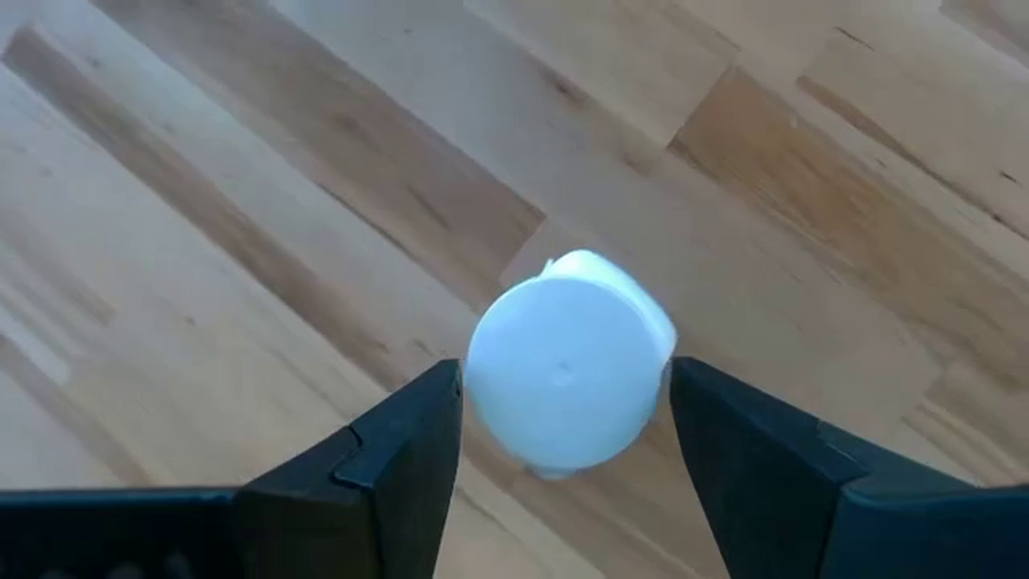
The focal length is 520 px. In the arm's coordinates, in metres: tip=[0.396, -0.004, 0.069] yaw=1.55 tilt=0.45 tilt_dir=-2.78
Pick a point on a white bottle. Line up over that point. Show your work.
White bottle: pixel (573, 338)
Spot straight below the gripper: (576, 378)
Error right in the picture ≈ 0.000 m
Error up in the picture ≈ 0.009 m
Picture right, in the arm's axes = (cos(yaw), sin(yaw)) = (cos(1.55), sin(1.55)) = (0.021, 1.000)
Picture up, in the arm's axes = (-sin(yaw), cos(yaw)) = (-1.000, 0.021)
Move = error right · picture right + error up · picture up = 0.000 · (0.021, 1.000) + 0.009 · (-1.000, 0.021) = (-0.009, 0.000) m
New position = tip + move = (0.396, -0.004) + (-0.009, 0.000) = (0.387, -0.004) m
Distance to move = √((-0.009)² + 0.000²) = 0.009 m
Already lined up (within 0.02 m)? 0.009 < 0.02, so yes
